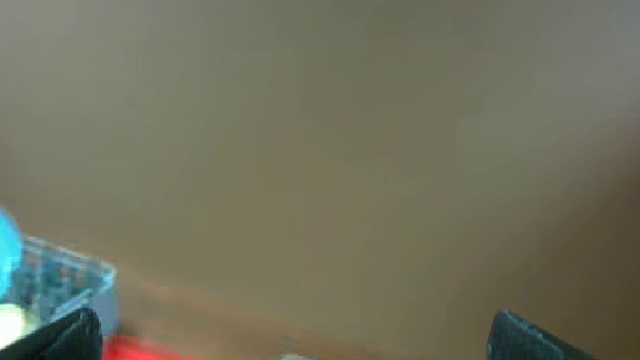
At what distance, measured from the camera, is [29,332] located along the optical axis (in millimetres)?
508

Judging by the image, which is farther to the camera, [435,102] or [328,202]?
[328,202]

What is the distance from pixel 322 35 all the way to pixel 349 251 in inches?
14.59

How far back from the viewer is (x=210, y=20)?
65.8 centimetres

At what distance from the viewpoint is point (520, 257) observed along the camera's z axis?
0.675 metres

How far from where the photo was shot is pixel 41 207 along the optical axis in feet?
2.767

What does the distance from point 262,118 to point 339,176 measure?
0.166m

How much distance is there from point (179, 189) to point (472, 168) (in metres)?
0.523

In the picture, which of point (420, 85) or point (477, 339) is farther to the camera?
point (477, 339)

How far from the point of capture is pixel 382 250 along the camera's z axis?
716mm

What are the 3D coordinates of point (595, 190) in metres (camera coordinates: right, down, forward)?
(0.412, 0.016, 0.626)

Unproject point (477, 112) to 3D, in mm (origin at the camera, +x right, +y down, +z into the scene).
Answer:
(238, -103, 626)

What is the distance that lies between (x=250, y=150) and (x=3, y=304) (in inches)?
19.15

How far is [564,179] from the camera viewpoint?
630 mm

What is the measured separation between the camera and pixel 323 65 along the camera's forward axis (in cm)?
64.5

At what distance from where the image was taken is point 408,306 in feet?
2.417

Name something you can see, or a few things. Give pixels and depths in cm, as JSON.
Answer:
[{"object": "rack", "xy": [62, 282], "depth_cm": 68.8}]
